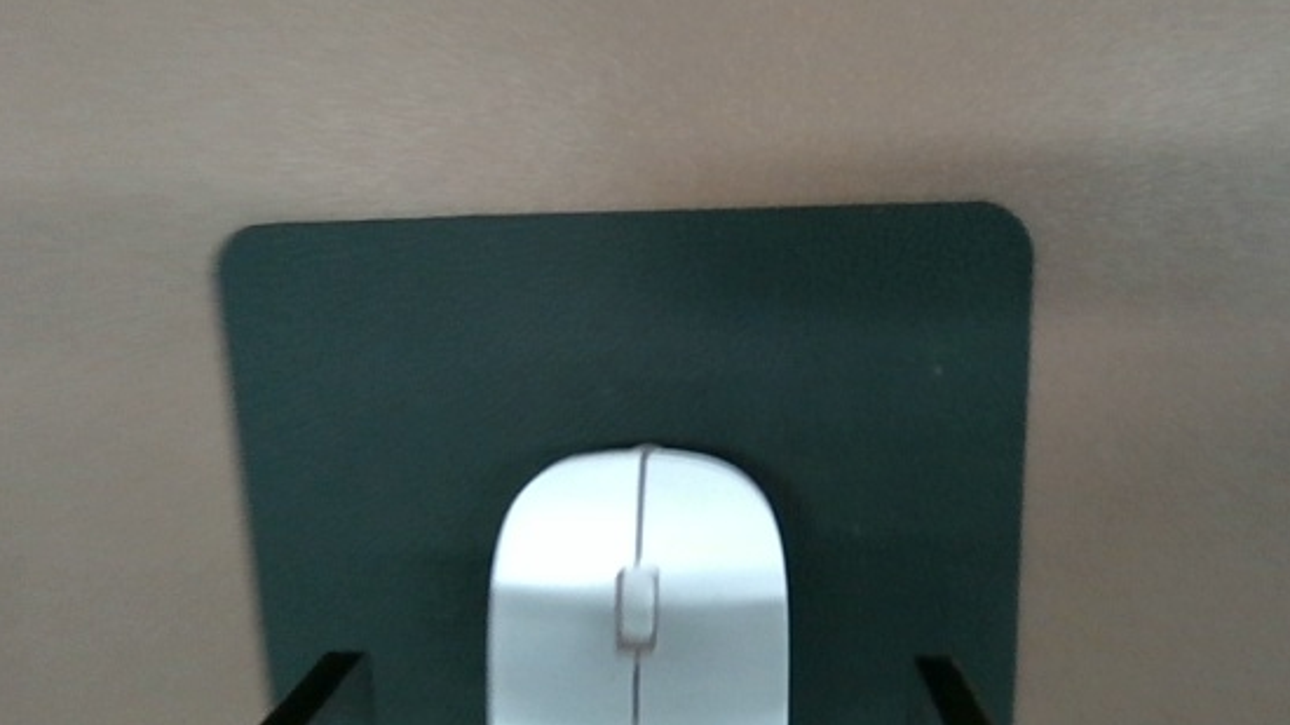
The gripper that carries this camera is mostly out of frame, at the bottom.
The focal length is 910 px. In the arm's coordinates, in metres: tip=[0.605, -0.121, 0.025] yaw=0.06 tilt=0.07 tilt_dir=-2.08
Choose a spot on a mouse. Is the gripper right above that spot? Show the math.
Mouse: at (639, 676)
Where the gripper would land: (642, 693)
Gap right in the picture: about 0.000 m
Gap up in the picture: about 0.003 m
Picture right, in the arm's axes = (cos(yaw), sin(yaw)) = (cos(0.06), sin(0.06)) = (0.998, 0.060)
Picture up, in the arm's axes = (-sin(yaw), cos(yaw)) = (-0.060, 0.998)
Move = gap right * picture right + gap up * picture up = 0.000 * (0.998, 0.060) + 0.003 * (-0.060, 0.998) = (0.000, 0.003) m
New position = tip + move = (0.605, -0.121) + (0.000, 0.003) = (0.605, -0.118) m
Distance to move = sqrt(0.000^2 + 0.003^2) = 0.003 m
Lined up (within 0.02 m)? 0.003 < 0.02, so yes
